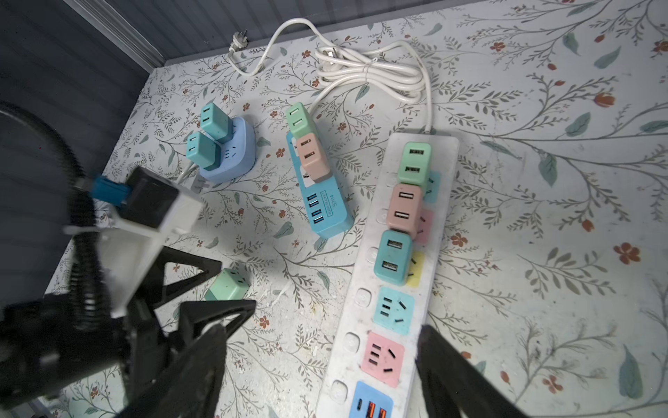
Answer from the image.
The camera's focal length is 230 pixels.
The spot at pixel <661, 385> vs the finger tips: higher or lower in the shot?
Lower.
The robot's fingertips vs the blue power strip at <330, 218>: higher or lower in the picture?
Lower.
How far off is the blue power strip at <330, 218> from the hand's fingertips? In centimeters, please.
19.2 cm.
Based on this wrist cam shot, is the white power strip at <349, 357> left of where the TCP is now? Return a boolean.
False
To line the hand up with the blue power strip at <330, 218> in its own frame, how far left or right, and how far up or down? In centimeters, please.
Right: 1.3 cm, then down: 5.5 cm.
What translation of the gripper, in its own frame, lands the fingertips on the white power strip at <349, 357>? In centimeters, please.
Right: 2.9 cm, then down: 14.2 cm, then forward: 7.9 cm.
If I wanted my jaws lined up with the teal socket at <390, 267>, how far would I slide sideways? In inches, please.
Right: 2.4 in.
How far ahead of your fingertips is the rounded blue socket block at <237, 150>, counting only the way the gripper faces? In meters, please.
0.316 m.
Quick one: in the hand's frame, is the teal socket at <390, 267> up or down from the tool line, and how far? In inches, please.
Down: 1.9 in.
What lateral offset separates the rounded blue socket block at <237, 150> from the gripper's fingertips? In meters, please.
Left: 0.132 m.
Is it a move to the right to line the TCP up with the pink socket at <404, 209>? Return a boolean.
True
